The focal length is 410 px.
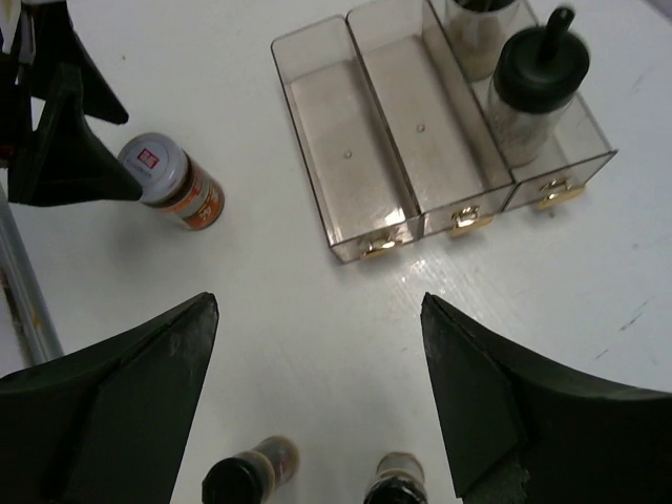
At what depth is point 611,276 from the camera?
0.355 m

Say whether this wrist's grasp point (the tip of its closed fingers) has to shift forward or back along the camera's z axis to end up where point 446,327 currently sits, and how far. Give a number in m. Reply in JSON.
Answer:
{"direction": "back", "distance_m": 0.033}

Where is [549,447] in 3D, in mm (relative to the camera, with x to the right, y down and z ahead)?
(32, 29, 62)

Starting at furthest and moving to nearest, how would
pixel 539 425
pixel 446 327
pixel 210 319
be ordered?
pixel 210 319, pixel 446 327, pixel 539 425

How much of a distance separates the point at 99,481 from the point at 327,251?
0.333m

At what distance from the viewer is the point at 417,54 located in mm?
442

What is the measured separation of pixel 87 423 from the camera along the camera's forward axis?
72 millimetres

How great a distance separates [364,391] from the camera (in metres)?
0.366

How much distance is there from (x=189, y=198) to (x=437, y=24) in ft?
0.974

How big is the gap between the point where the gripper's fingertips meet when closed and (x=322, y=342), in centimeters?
24.2

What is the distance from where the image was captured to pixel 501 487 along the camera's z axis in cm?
8.0

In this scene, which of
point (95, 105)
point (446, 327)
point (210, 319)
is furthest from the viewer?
point (95, 105)

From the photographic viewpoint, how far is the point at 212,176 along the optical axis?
44.8 cm

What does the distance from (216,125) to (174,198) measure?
0.459 ft

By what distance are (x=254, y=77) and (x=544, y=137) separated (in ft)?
1.040

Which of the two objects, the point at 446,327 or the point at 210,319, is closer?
the point at 446,327

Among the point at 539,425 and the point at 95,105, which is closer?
the point at 539,425

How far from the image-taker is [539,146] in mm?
365

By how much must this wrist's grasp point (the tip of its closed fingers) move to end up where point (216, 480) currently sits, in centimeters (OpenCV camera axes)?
(-7.2, 12.9, 11.7)

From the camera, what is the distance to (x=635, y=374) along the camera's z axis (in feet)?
1.093

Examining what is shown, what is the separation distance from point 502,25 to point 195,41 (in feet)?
1.166

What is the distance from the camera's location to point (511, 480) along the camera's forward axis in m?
0.075

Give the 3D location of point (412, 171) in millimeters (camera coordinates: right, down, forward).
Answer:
(76, -86, 410)

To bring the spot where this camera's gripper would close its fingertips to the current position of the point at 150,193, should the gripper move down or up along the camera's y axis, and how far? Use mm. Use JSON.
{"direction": "up", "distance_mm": 71}

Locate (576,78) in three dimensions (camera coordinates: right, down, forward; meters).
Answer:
(0.171, -0.128, 0.289)

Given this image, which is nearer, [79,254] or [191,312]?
[191,312]

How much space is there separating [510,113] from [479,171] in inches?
3.19
